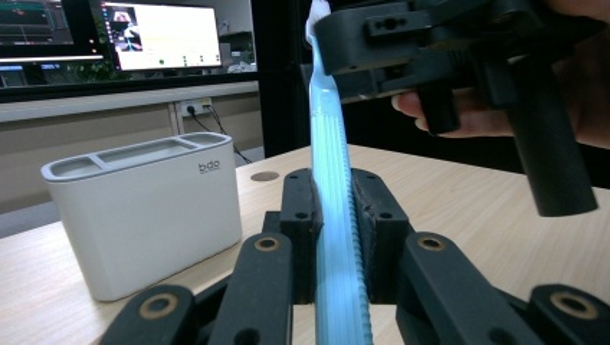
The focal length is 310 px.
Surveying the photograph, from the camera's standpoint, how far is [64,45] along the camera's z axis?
1.466 m

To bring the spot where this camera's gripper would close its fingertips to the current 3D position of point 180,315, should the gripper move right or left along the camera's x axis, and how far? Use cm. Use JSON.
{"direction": "left", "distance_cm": 3.1}

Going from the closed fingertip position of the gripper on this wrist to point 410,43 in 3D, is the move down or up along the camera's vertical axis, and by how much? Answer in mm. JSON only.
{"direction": "up", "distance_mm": 58}

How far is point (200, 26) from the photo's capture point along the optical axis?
177.1 cm

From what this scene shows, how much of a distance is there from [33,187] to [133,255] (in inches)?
54.85

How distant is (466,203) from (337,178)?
0.353 metres

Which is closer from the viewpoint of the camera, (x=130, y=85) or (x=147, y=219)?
(x=147, y=219)

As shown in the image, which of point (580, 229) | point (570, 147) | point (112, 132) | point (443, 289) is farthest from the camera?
point (112, 132)

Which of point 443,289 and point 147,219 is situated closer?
point 443,289

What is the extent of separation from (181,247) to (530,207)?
0.390 metres

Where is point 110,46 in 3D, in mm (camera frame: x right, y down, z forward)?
(-967, -625, 1542)

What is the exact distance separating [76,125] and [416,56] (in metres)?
1.548

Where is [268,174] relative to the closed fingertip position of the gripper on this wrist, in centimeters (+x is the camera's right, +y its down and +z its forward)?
(-7.2, -0.2, 42.9)

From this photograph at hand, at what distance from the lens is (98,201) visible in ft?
0.738

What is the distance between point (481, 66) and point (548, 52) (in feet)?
0.179

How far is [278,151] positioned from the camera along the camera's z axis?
1.584 metres

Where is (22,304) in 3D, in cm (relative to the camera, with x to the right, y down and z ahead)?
(-23.5, 11.1, 25.9)

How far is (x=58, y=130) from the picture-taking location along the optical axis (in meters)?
1.261

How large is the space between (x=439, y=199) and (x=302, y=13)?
3.943 feet

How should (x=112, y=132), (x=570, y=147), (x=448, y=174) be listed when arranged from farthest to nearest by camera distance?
(x=112, y=132) → (x=448, y=174) → (x=570, y=147)

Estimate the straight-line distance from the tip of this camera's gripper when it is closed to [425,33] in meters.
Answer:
0.074

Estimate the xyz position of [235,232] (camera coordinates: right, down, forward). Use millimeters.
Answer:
(-70, 62, 320)

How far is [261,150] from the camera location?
1960 mm

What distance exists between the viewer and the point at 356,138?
4.446 ft

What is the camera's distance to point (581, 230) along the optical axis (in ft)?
1.038

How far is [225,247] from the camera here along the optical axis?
0.316m

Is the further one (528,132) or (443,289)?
(528,132)
